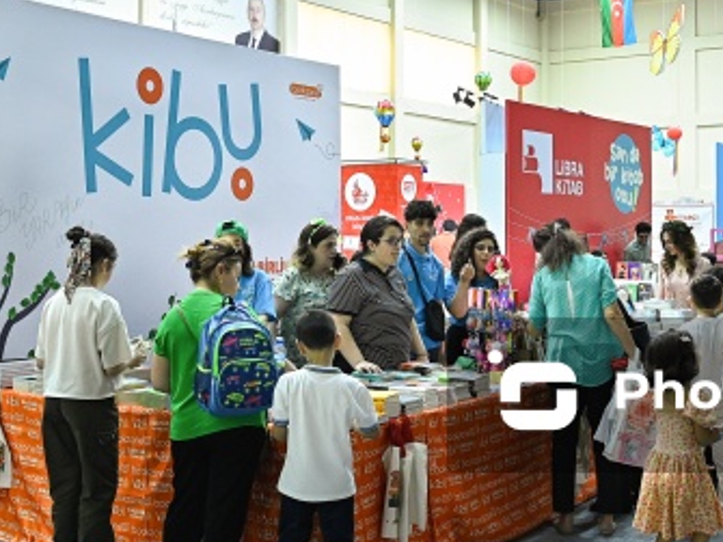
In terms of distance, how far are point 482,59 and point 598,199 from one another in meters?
14.4

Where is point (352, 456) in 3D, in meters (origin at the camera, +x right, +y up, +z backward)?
(-0.03, -0.60, -3.48)

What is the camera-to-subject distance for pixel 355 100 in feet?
62.6

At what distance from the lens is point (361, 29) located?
1961 centimetres

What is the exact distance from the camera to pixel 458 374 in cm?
431

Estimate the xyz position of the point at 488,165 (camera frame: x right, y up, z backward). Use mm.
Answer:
(2287, 1900, -18949)

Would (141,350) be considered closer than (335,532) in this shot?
No

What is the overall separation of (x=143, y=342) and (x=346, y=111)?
14.1m

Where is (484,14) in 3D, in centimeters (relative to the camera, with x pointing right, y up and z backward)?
(266, 555, -2270)

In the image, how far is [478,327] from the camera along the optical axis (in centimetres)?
450

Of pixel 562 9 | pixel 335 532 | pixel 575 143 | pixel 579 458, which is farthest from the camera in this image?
pixel 562 9

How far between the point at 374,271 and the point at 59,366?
4.28 ft

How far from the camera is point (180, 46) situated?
6.33 metres

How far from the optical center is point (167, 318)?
3550 mm

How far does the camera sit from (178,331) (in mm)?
3513

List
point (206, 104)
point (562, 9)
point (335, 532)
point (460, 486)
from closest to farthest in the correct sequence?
point (335, 532), point (460, 486), point (206, 104), point (562, 9)

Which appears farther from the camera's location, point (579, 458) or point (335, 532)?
point (579, 458)

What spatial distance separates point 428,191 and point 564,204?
26.0ft

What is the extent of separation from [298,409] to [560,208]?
5.09 meters

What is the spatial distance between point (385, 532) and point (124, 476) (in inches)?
42.3

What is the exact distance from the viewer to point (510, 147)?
288 inches

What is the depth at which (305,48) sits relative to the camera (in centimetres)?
1833
